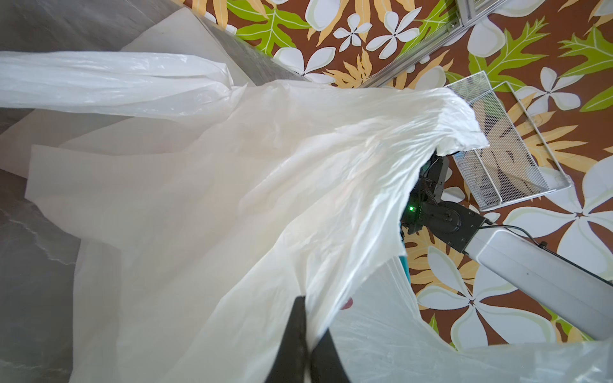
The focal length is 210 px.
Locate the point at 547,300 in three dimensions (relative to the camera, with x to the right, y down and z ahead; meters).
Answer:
(0.286, 0.122, 0.252)

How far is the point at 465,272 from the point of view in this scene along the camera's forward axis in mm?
550

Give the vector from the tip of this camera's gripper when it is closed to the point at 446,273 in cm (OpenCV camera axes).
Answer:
(38.1, 16.1, 48.3)

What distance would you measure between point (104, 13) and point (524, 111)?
31.49 inches

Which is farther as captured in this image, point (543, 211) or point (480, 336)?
point (480, 336)

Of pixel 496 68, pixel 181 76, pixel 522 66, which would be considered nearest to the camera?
pixel 181 76

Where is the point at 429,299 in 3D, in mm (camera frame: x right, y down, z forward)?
(350, 289, 602)

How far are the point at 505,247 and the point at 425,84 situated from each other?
1.715 feet

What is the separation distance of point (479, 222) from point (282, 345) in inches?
13.15

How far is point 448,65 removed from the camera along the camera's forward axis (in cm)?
60.2

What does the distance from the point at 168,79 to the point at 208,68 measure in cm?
3.0

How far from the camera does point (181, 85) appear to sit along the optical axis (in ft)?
0.492

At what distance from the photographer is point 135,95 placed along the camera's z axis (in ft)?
0.437

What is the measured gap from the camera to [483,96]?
54.1 cm

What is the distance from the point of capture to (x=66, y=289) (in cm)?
19.9

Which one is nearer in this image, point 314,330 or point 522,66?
point 314,330

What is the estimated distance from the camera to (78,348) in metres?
0.181

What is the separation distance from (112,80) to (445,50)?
0.772 metres

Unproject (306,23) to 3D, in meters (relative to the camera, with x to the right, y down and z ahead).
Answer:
(0.004, -0.364, 0.502)

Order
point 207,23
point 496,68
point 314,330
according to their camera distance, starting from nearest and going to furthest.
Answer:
point 314,330
point 207,23
point 496,68

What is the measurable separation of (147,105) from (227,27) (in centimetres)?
44.1

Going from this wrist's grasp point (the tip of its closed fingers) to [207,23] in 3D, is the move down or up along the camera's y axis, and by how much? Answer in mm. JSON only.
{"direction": "up", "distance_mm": 356}

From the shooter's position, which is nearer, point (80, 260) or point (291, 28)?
point (80, 260)

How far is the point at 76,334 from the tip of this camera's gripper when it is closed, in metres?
0.227

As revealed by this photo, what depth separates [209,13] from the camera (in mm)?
441

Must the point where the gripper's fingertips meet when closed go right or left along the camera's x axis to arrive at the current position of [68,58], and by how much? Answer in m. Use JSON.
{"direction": "left", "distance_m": 0.124}

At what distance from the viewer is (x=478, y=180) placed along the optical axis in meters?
0.536
